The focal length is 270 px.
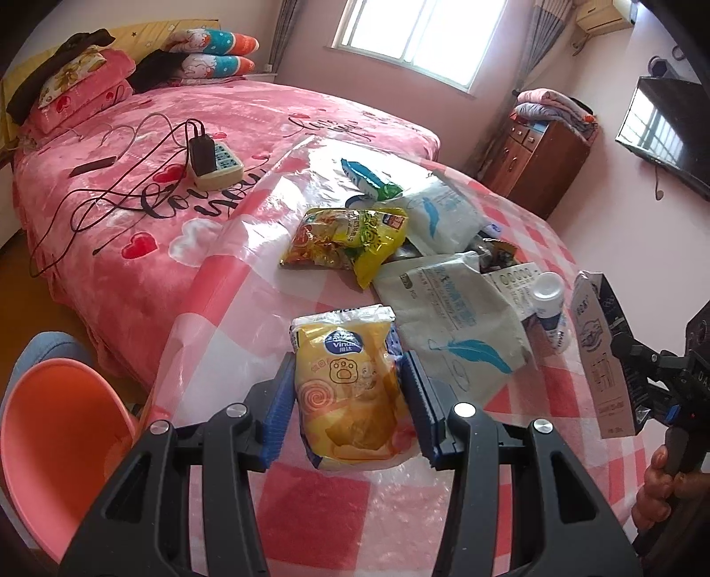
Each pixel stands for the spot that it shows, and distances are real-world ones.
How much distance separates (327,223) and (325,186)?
12.3 centimetres

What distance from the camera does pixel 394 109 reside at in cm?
216.3

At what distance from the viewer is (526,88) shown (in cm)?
147.4

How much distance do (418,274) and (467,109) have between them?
2.585 m

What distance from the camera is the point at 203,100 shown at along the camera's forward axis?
866 millimetres

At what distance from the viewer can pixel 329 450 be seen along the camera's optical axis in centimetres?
9.2

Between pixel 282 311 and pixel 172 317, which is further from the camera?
pixel 172 317

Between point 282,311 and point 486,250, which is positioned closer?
point 282,311

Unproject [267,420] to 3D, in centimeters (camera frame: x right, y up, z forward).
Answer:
(-2.6, -4.0, 7.5)

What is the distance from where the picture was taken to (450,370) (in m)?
0.157

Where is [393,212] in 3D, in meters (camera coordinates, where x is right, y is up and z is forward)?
(0.037, 0.069, 0.233)

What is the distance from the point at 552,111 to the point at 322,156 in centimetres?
147.7

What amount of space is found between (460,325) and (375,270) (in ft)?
0.259

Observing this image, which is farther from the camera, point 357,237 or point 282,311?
point 357,237

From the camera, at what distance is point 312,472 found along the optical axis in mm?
119

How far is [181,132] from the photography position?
0.601 metres

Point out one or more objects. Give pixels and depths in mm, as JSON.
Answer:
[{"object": "yellow tissue pack", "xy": [349, 391], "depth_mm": 107}, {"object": "paper slip", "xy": [517, 284], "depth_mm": 231}]

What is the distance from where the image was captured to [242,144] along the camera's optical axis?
59.6 cm
